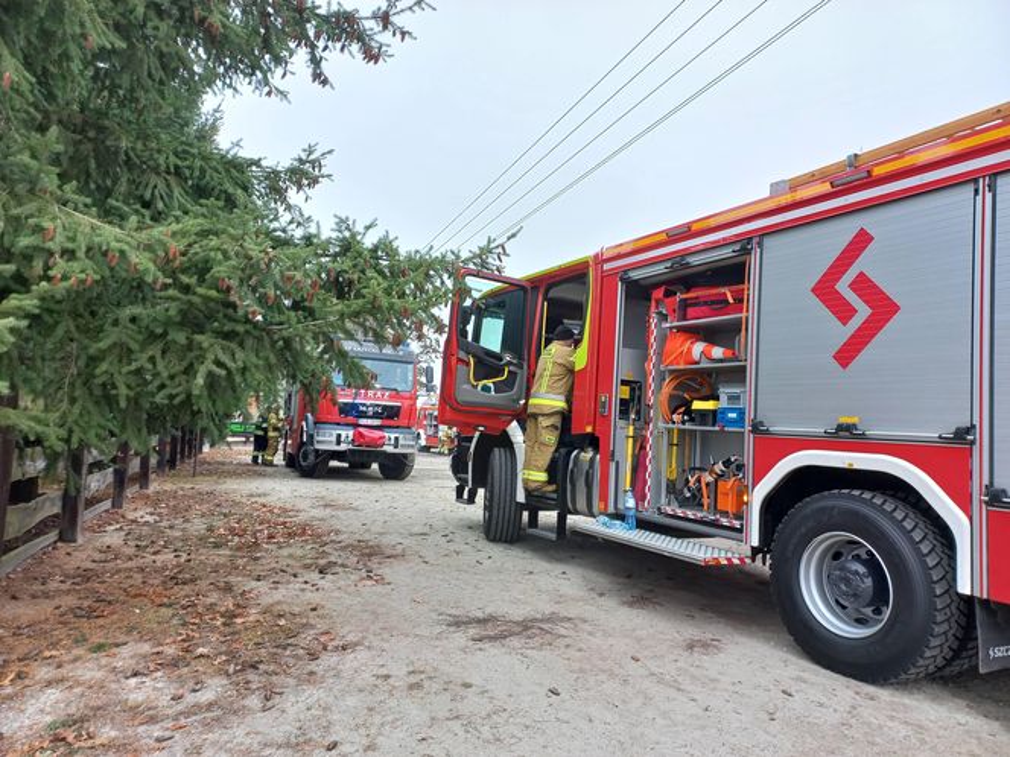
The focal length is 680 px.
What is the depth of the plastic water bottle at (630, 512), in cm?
574.6
